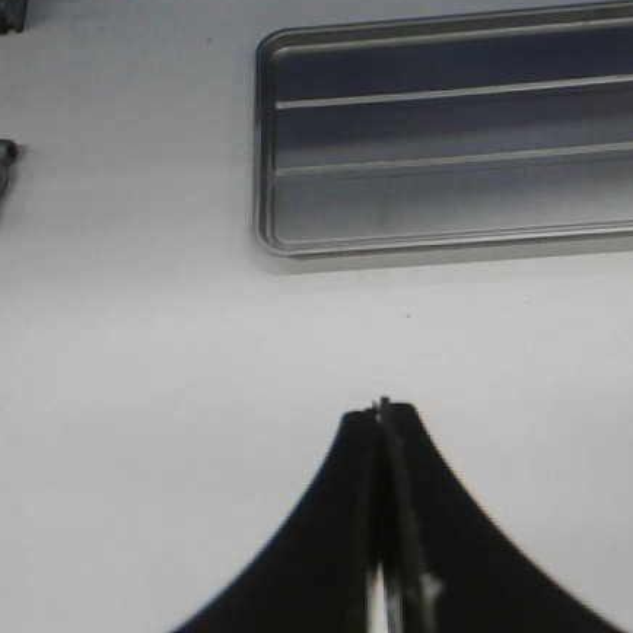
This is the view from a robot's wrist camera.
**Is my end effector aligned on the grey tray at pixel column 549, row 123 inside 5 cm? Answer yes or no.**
no

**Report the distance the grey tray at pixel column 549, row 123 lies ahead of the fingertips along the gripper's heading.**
27.8 cm

